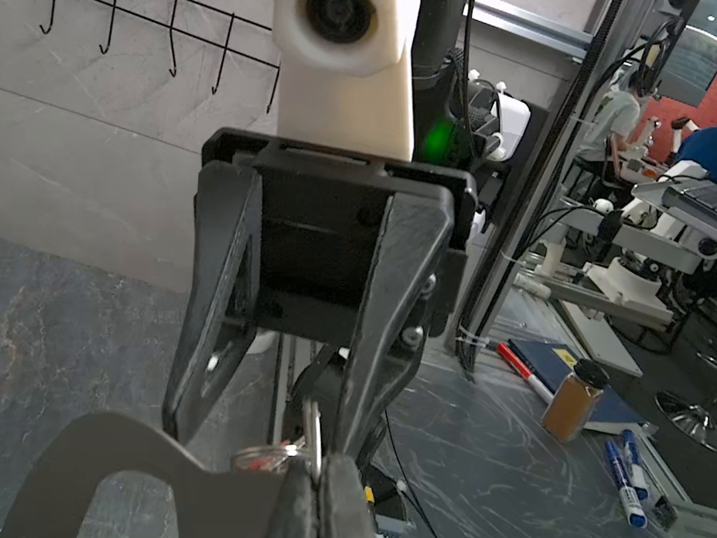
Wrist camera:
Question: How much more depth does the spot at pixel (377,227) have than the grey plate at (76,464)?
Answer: roughly 63 mm

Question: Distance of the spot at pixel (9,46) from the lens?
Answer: roughly 635 mm

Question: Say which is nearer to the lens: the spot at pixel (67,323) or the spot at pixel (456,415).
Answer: the spot at pixel (67,323)

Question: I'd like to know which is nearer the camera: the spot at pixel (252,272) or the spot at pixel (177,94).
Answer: the spot at pixel (252,272)

